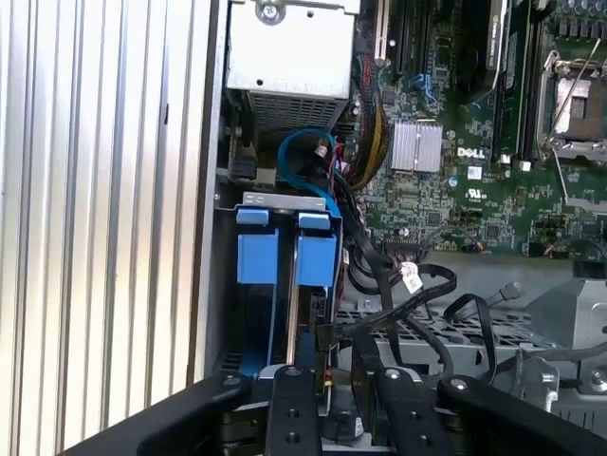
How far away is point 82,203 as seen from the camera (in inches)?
13.44

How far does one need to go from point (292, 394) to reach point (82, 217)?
0.319 m

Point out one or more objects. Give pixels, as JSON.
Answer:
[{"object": "dark cable", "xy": [379, 327]}]

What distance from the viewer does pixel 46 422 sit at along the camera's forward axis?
34.8cm

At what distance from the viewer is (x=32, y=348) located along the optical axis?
345 millimetres

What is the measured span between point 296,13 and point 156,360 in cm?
31.8

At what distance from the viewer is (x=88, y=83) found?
33.7cm

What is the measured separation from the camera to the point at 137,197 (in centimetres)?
34.6

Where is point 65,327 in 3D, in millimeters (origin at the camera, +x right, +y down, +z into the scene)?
(-223, 89, 347)

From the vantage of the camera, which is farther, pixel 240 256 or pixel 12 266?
pixel 12 266

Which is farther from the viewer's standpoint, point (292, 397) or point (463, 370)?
point (463, 370)

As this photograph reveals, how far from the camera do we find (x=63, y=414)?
0.350 meters

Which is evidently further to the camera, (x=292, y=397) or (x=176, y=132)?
(x=176, y=132)

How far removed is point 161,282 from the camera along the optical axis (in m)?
0.352

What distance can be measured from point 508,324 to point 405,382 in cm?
27.5

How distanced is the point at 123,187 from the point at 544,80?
402 millimetres

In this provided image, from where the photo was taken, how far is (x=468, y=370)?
26.9 cm

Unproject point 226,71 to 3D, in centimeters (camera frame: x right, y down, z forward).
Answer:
(-3.9, -8.0, 18.6)
